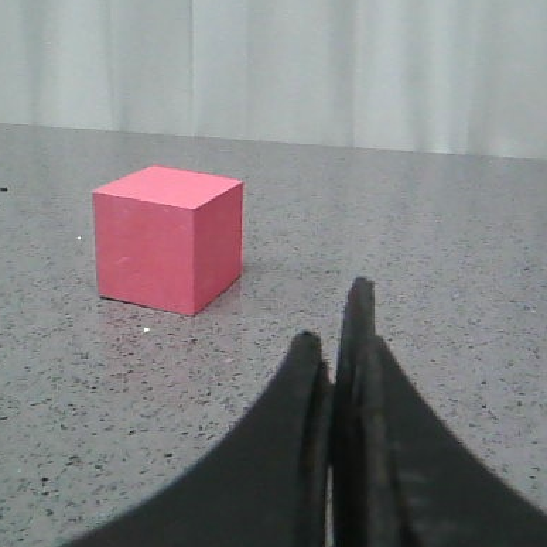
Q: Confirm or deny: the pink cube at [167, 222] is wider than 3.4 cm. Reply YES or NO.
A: YES
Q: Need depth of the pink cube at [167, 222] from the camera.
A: Measured from the camera, the pink cube at [167, 222] is 35.5 cm away.
